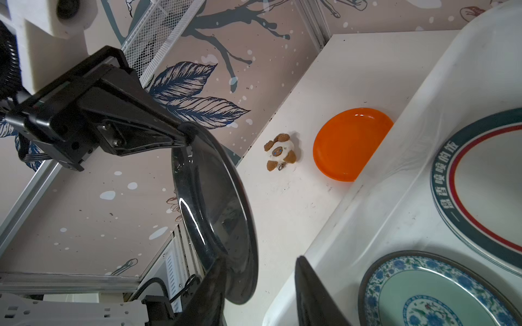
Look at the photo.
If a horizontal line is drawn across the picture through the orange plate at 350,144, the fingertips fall below it.
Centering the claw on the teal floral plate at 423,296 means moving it 8.1 inches right and 6.2 inches down.
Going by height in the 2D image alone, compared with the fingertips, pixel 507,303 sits lower.
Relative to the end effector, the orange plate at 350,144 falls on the right.
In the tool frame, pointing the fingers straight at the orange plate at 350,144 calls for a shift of 7.3 inches right and 2.1 inches down.
